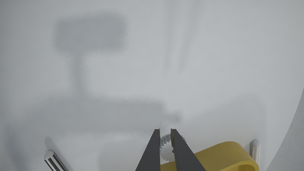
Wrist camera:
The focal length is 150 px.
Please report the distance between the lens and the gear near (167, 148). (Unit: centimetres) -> 18.0 centimetres
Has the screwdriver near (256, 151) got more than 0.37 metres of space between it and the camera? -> no
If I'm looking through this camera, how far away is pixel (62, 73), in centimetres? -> 17.1 centimetres
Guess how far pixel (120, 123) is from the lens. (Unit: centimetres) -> 18.7 centimetres
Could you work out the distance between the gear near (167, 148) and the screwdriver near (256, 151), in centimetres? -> 14.7 centimetres
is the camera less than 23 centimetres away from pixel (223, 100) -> yes
